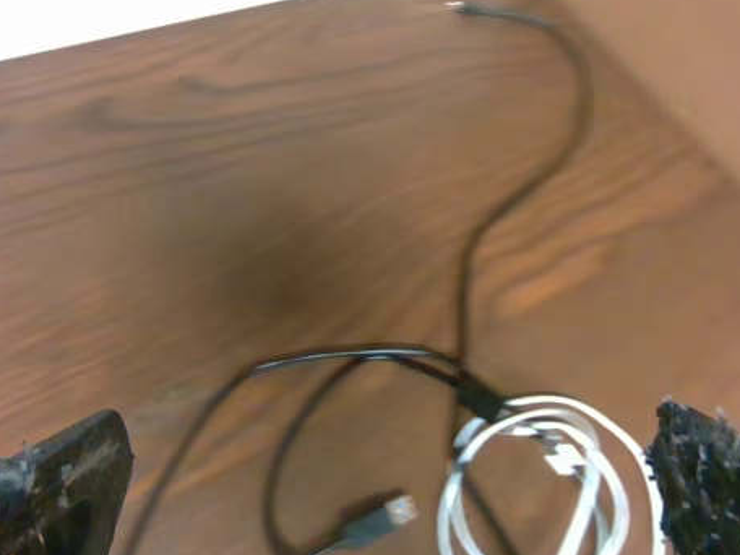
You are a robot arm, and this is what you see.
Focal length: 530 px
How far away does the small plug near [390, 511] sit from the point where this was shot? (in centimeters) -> ~28.3 centimeters
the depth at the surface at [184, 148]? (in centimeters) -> ~39.2 centimeters
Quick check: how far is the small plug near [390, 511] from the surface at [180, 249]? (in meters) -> ~0.210 meters
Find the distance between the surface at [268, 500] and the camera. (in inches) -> ~11.2 inches
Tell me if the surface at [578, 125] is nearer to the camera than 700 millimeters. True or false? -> true
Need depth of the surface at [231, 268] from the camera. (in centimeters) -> ~34.9 centimeters
